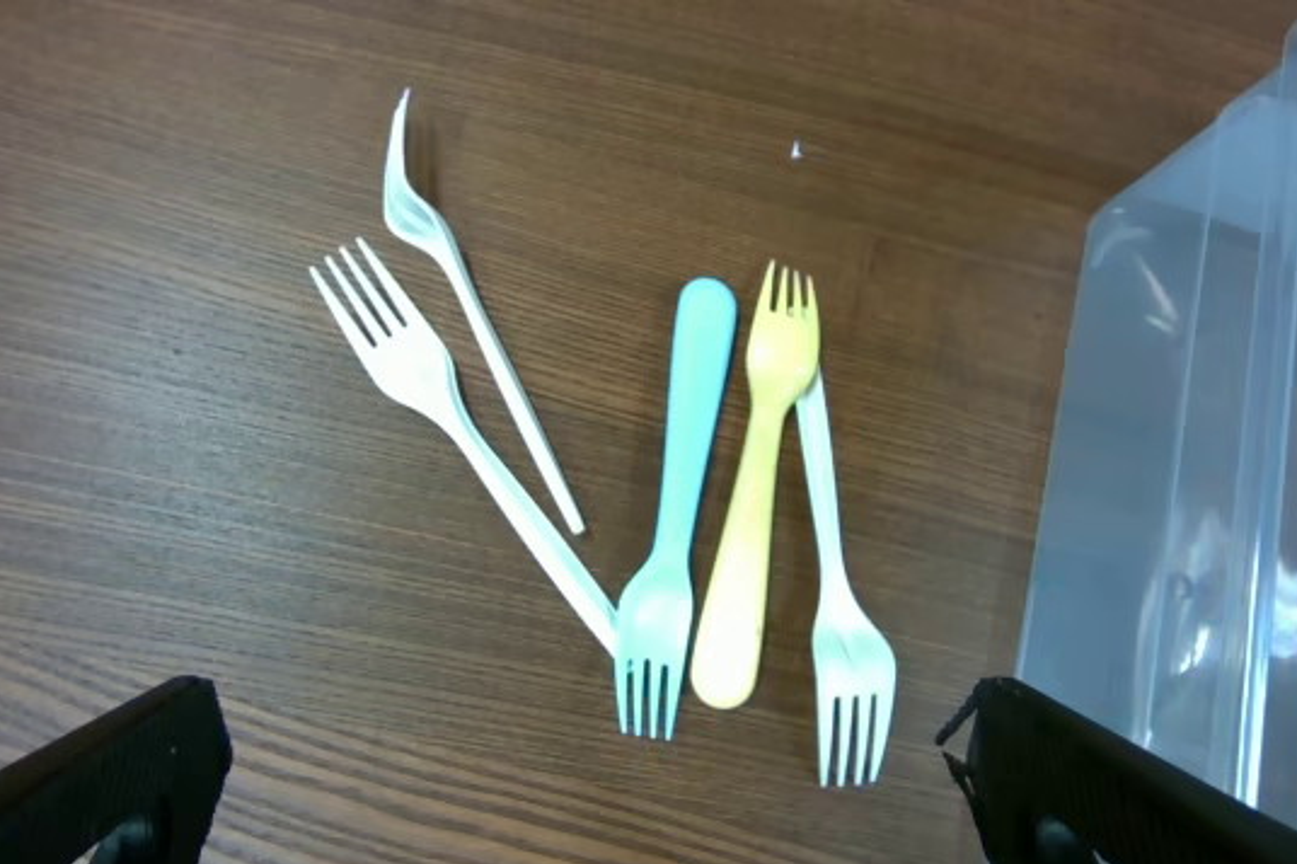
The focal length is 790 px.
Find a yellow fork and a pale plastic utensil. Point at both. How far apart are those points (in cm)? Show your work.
Yellow fork: at (785, 327), depth ≈ 28.2 cm
Pale plastic utensil: at (656, 596), depth ≈ 26.0 cm
Gap across the image ≈ 10.3 cm
Depth gap = 28.2 - 26.0 = 2.2 cm
Total distance = sqrt(gap across the image^2 + depth gap^2) = sqrt(10.3^2 + 2.2^2) = 10.5 cm
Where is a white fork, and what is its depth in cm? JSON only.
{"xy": [855, 657], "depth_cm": 26.1}
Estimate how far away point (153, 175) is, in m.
0.28
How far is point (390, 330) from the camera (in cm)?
27.4
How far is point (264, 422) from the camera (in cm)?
26.4
